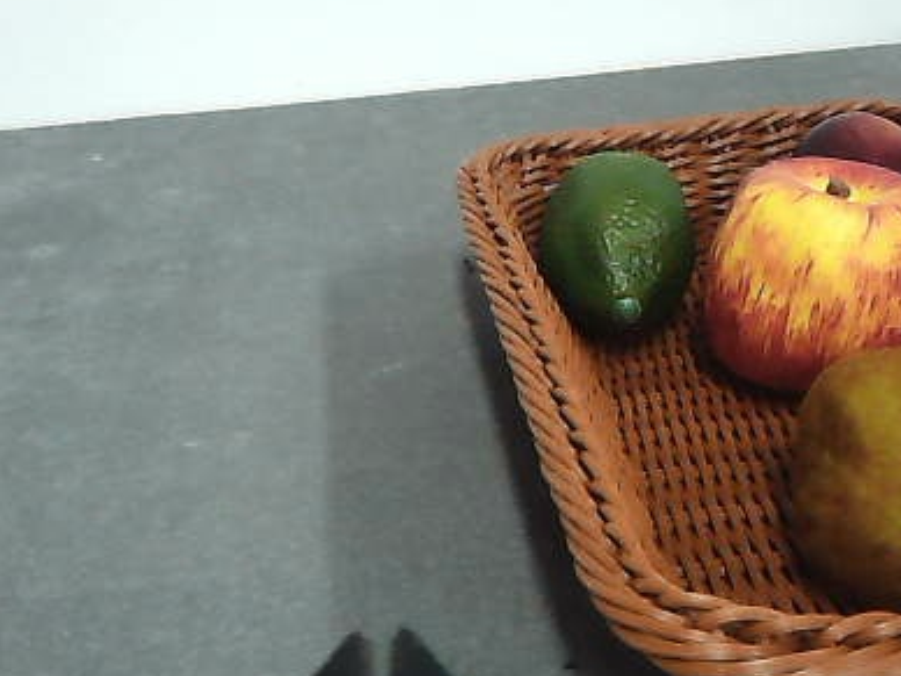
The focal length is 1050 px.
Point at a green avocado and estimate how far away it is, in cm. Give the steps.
Position in the image: (621, 238)
Opposite edges: (539, 245), (695, 245)
Size in the image = 695 - 539 = 156 px
Actual size ≈ 5.4 cm
Depth = focal length * actual size / size in the image = 1050 * 5.4 / 156 = 36.3 cm
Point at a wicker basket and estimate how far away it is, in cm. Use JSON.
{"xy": [714, 619], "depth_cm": 20.1}
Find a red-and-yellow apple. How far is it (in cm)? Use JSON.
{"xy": [823, 268], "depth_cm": 30.9}
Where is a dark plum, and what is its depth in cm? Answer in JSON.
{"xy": [876, 140], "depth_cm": 36.9}
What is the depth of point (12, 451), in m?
0.377
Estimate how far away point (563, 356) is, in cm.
28.3
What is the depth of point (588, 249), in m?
0.364
